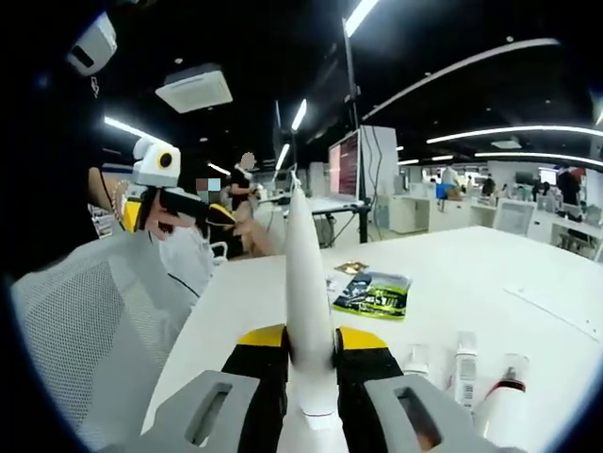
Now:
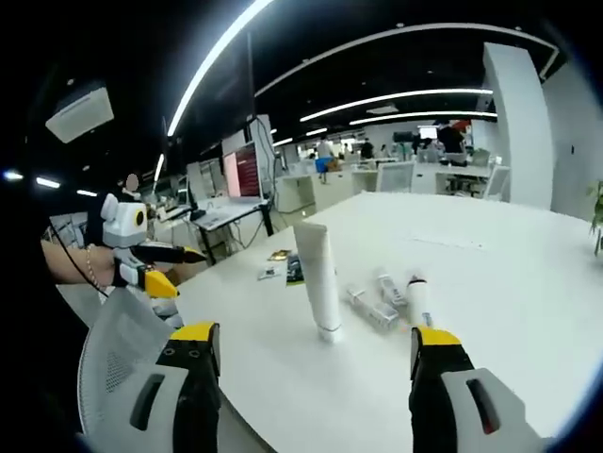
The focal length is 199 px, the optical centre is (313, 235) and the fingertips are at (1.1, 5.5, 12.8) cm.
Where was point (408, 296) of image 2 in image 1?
[483, 406]
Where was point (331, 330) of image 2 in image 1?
[311, 415]
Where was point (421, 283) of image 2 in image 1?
[516, 391]
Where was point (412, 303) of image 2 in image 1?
[485, 418]
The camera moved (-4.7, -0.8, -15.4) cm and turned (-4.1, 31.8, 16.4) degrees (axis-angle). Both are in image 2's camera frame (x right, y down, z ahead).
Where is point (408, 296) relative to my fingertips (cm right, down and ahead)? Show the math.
In image 1: (483, 406)
Lens distortion: too large to triangulate
Depth ≈ 28.8 cm
Right of the camera ≈ 15.6 cm
Down from the camera ≈ 9.9 cm
Offset = (right, down, depth) - fingertips = (15.6, 9.9, 28.8) - (1.1, 5.5, 12.8) = (14.5, 4.4, 16.0) cm
Between the fingers? no
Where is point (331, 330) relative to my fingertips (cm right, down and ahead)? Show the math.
In image 1: (311, 415)
Lens distortion: too large to triangulate
Depth ≈ 25.9 cm
Right of the camera ≈ 2.6 cm
Down from the camera ≈ 13.4 cm
Offset = (right, down, depth) - fingertips = (2.6, 13.4, 25.9) - (1.1, 5.5, 12.8) = (1.5, 7.9, 13.1) cm
Between the fingers? no
